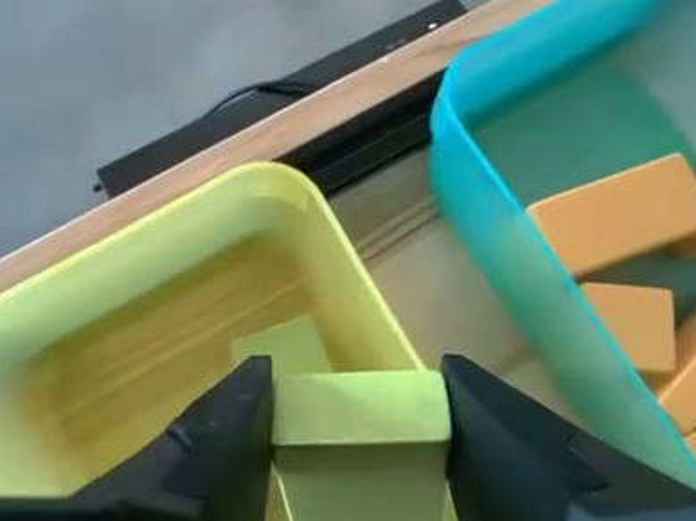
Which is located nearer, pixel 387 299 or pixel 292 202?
pixel 292 202

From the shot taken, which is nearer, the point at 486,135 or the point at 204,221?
the point at 204,221

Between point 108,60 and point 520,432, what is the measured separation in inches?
49.91

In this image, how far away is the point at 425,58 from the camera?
24.8 centimetres

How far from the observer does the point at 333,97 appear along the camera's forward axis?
0.242 meters

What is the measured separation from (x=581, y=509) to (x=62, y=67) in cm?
130.6

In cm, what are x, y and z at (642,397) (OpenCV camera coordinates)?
(8.2, 3.9, 16.8)

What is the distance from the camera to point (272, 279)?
22.7 cm

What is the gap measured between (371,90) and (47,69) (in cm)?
113.5

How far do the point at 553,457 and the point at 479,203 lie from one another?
0.142 metres

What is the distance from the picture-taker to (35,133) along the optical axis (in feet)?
3.623

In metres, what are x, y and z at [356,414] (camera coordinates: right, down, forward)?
(0.001, 0.025, 0.093)

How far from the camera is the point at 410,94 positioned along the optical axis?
238 millimetres

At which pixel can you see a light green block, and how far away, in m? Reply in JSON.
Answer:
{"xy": [358, 405], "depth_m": 0.094}

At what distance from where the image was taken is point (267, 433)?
0.089 m

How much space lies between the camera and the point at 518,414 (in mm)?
83

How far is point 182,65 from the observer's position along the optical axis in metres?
1.169

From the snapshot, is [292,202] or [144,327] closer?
[292,202]
